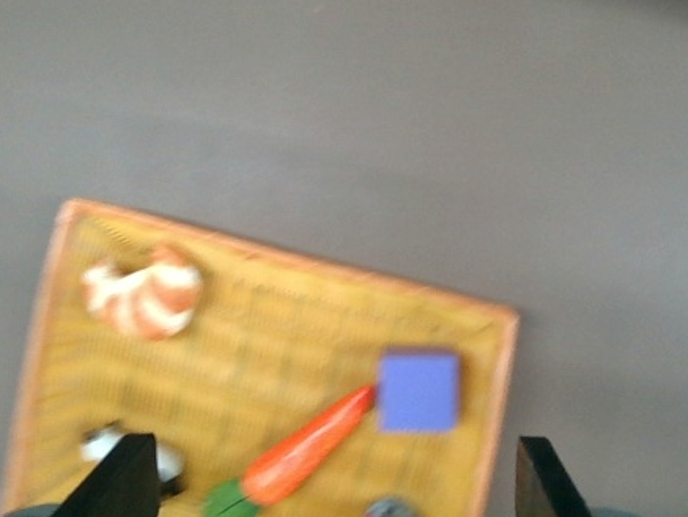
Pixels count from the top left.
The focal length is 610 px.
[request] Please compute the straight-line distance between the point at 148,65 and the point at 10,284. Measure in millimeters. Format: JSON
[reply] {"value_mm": 249}
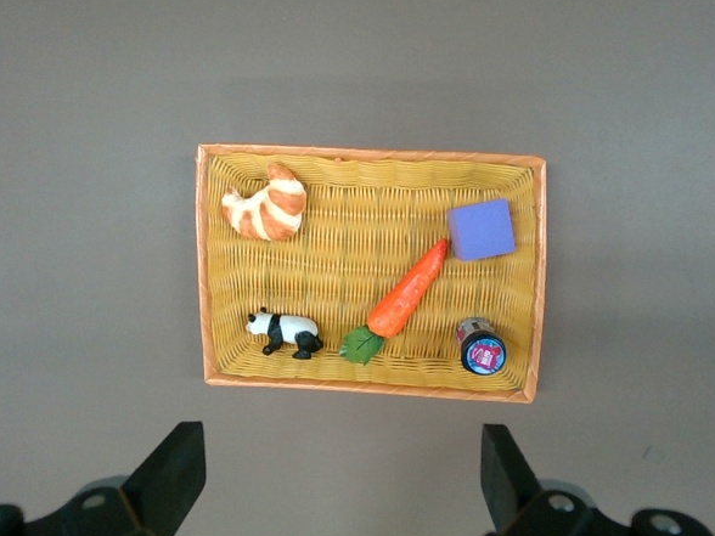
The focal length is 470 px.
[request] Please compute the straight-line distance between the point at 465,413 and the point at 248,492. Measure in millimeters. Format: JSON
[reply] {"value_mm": 315}
